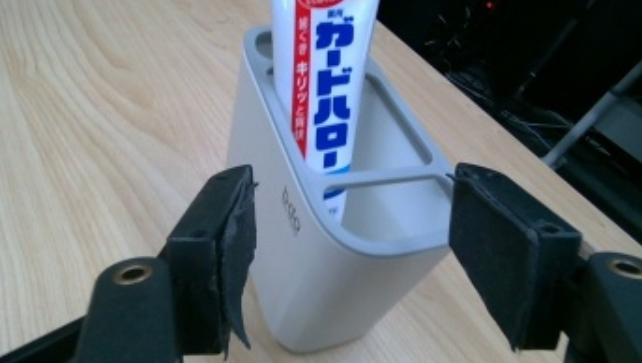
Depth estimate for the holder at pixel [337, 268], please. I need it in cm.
15.7 cm, roughly.
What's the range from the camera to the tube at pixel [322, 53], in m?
It's 0.175 m away.
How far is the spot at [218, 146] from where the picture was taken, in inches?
About 12.3 in from the camera.
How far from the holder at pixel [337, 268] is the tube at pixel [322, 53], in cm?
roughly 9.1 cm
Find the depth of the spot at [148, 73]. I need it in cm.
I'd say 34.4 cm.
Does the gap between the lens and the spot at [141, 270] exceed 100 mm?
No
